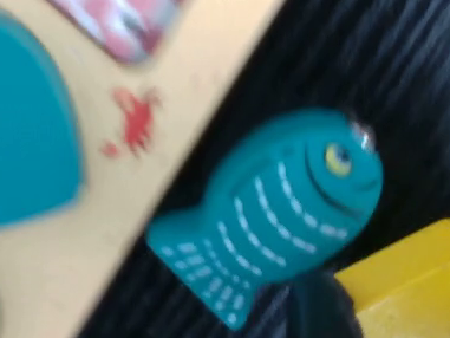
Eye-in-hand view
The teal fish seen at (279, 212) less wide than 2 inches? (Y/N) Y
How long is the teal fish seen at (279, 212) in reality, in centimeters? 4.3
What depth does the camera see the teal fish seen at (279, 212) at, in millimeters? 128
